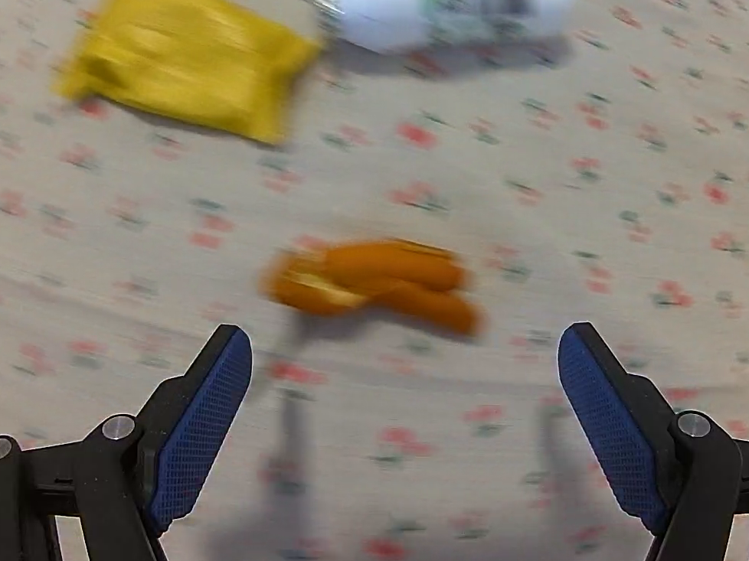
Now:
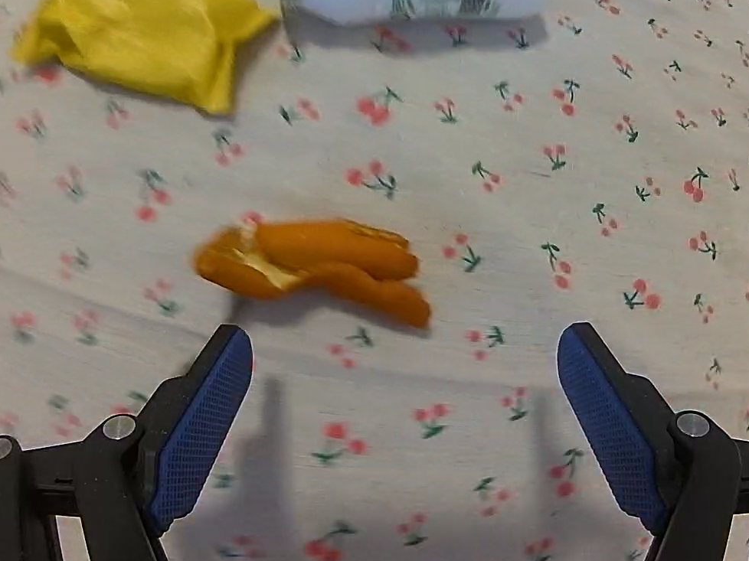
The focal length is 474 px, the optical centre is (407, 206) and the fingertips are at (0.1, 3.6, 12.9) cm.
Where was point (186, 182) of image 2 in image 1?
[241, 209]
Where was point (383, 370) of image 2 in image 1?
[437, 376]
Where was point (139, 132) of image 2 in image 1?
[190, 163]
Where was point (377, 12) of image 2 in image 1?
[415, 40]
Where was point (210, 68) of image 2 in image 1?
[255, 98]
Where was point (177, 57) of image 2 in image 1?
[222, 88]
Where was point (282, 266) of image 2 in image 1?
[338, 284]
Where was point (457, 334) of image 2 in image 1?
[503, 340]
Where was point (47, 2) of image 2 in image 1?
[85, 37]
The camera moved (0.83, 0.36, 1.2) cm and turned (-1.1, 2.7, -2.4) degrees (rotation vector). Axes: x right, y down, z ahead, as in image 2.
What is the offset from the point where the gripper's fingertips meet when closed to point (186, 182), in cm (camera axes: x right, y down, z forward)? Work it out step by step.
In image 1: (241, 209)
Lens distortion: too large to triangulate
Estimated depth ≈ 15.6 cm
Right of the camera ≈ -7.9 cm
Down from the camera ≈ -0.9 cm
From the fingertips = (right, down, depth) - fingertips = (-7.9, -0.9, 15.6) - (0.1, 3.6, 12.9) = (-8.0, -4.5, 2.7) cm
Between the fingers? no
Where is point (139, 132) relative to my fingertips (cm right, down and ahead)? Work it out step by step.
In image 1: (190, 163)
Lens distortion: too large to triangulate
Estimated depth ≈ 15.9 cm
Right of the camera ≈ -10.3 cm
Down from the camera ≈ -2.8 cm
From the fingertips = (right, down, depth) - fingertips = (-10.3, -2.8, 15.9) - (0.1, 3.6, 12.9) = (-10.4, -6.4, 3.0) cm
Between the fingers? no
